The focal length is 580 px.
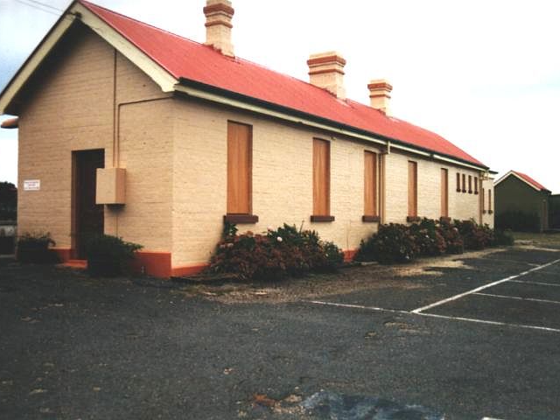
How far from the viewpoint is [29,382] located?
14.8ft

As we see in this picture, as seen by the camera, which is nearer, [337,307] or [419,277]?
[337,307]

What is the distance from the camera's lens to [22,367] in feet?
16.0

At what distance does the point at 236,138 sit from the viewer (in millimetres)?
12599

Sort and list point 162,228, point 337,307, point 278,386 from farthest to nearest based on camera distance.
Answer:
point 162,228 → point 337,307 → point 278,386

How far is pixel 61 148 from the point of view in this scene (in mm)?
12825

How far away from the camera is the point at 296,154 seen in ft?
47.2

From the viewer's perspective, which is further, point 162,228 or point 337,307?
point 162,228

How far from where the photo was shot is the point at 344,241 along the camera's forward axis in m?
16.6

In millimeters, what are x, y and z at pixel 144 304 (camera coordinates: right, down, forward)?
(-1894, 1331, 8089)

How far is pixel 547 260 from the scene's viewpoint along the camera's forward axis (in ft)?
61.5

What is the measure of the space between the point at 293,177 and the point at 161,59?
458cm

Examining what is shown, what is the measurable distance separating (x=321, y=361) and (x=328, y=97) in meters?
15.8

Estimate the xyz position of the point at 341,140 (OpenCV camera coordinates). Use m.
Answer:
(1.76, -1.98, 16.47)

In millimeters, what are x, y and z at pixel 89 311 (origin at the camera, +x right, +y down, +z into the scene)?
(-2442, 1308, 7405)

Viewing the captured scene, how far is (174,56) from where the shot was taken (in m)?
12.4

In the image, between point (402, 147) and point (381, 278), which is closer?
point (381, 278)

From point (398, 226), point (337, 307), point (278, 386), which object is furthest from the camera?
point (398, 226)

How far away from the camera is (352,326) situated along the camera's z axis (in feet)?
22.9

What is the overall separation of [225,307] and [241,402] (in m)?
3.99

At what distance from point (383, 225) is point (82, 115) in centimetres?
974

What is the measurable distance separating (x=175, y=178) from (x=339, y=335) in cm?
558

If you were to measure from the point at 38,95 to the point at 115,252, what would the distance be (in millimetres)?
4947
